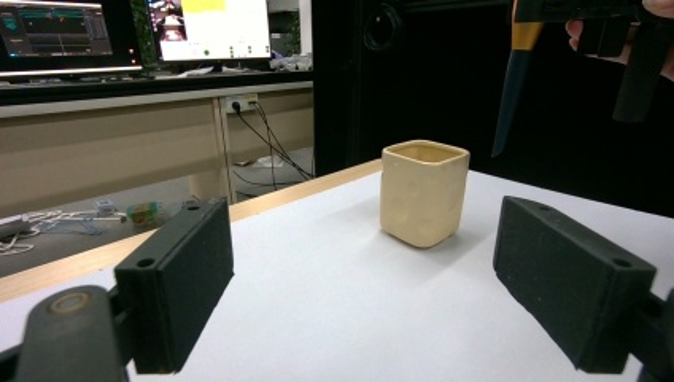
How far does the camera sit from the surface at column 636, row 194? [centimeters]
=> About 93.4 cm.
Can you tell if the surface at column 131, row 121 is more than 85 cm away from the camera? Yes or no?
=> yes
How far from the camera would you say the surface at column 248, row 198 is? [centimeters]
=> About 207.9 cm.
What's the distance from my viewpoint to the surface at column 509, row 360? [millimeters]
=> Around 267 mm.
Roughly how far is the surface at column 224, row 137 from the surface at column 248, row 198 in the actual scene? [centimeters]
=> The distance is about 51.9 cm.
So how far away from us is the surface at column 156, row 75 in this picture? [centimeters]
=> The camera is 172.4 cm from the surface at column 156, row 75.
